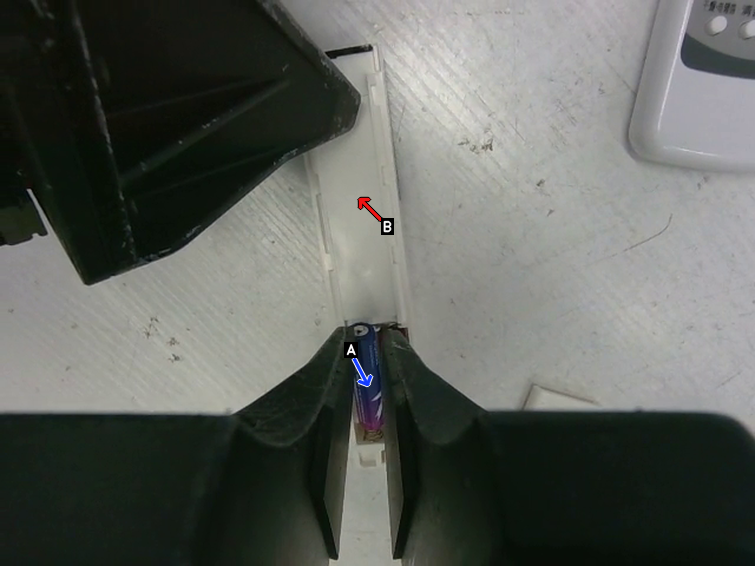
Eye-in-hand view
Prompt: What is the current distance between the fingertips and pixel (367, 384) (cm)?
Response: Pixel (367, 384) sits 1.4 cm from the gripper's fingertips.

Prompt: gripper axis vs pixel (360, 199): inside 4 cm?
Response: yes

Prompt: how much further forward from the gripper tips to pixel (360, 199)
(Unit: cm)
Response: Depth-wise, along the approach, pixel (360, 199) lies in front of the fingers by 4.0 cm.

